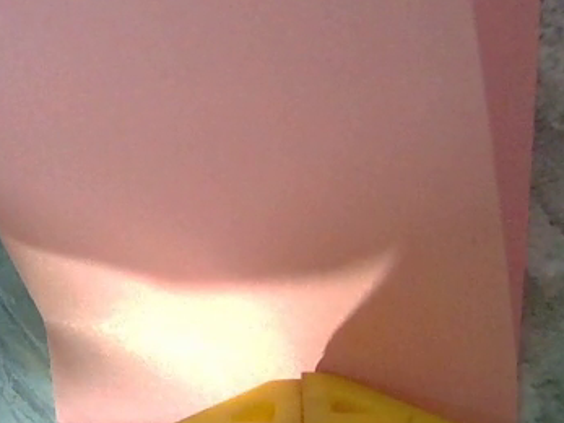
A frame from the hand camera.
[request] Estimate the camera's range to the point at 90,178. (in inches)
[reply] 4.5 inches
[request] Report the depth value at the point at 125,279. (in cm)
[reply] 11.5 centimeters
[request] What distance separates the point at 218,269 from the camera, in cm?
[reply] 10.0 centimeters
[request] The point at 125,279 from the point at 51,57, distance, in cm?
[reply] 4.2 centimeters
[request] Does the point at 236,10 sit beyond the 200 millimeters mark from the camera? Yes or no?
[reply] No
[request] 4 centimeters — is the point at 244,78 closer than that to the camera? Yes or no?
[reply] No
